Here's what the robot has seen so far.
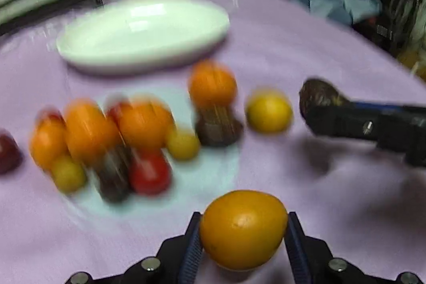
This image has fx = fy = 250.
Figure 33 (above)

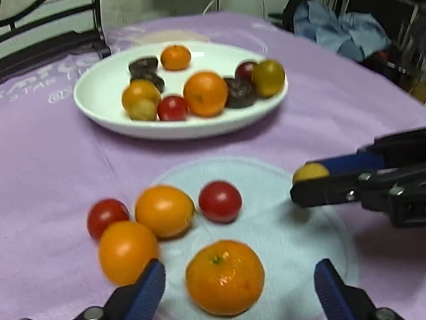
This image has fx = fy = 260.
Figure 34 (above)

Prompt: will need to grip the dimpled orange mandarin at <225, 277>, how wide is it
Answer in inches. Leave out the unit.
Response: 1.7

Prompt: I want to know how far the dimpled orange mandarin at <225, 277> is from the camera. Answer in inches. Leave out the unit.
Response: 5.0

